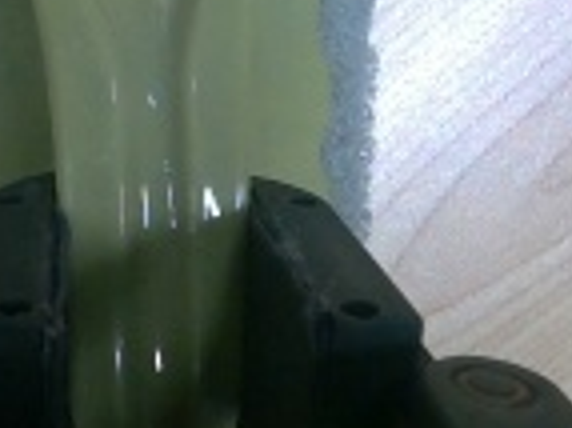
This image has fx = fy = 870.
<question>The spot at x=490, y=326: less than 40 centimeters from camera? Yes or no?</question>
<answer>yes</answer>
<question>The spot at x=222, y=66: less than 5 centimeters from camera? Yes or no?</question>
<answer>no</answer>
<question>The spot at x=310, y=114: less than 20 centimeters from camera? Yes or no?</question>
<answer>yes</answer>
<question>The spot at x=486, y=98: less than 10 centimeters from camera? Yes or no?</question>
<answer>no</answer>
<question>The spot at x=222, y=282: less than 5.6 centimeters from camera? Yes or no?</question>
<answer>no</answer>
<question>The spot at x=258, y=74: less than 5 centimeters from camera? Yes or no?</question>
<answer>no</answer>
